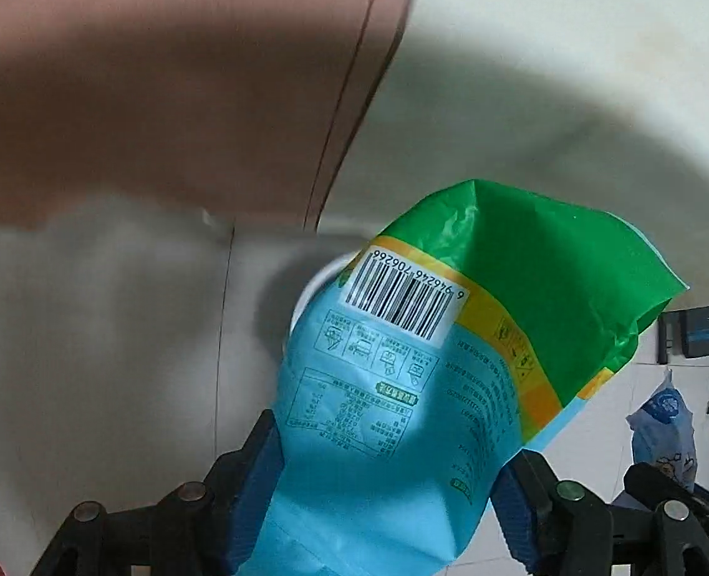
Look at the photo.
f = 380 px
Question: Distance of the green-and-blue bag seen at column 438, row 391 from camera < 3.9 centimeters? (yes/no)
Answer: No

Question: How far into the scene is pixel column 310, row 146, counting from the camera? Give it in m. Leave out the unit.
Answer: 0.196

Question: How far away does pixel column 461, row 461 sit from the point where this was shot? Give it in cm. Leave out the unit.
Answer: 9.0

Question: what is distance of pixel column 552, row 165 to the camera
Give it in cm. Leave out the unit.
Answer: 18.3

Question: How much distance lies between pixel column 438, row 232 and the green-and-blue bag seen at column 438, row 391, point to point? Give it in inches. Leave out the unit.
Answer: 1.6

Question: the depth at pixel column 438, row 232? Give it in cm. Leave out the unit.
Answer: 9.1

